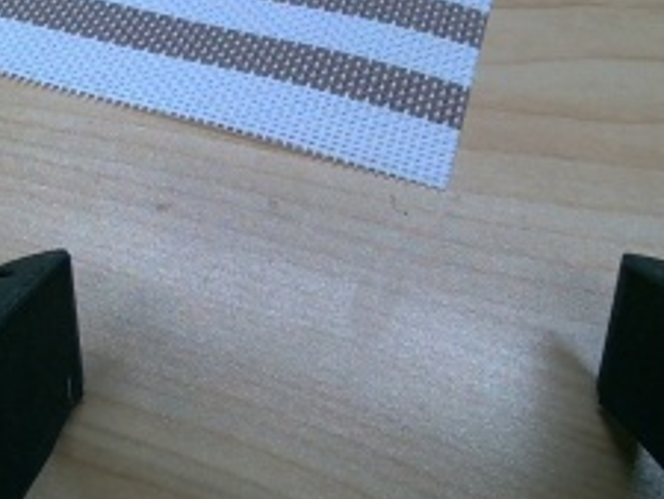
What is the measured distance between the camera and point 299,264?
113 mm

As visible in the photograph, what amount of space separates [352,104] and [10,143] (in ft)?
0.22

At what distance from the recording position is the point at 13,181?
0.382ft

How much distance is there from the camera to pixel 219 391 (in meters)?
0.10

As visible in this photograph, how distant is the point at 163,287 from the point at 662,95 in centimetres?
10.7

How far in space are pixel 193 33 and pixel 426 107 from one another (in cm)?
5.2

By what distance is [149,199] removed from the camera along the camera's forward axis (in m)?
0.12

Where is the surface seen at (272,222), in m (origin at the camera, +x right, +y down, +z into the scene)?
(-0.011, -0.005, 0.116)

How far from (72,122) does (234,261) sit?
0.04 m

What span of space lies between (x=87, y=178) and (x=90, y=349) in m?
0.03

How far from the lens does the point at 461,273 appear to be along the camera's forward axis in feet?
0.37

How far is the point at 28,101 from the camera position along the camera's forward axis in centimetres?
12.5

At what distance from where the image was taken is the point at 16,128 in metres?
0.12

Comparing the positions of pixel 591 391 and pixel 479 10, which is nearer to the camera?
pixel 591 391

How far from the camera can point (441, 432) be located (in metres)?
0.10

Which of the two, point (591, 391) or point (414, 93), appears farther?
point (414, 93)

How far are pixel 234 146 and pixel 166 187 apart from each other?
1.6 cm

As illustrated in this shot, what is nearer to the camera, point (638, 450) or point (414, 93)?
point (638, 450)

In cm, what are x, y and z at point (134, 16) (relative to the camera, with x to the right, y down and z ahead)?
(-4.4, -5.1, 13.7)

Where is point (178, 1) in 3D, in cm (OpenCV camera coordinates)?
(-3.4, -5.5, 14.0)

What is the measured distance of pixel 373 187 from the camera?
0.12 metres
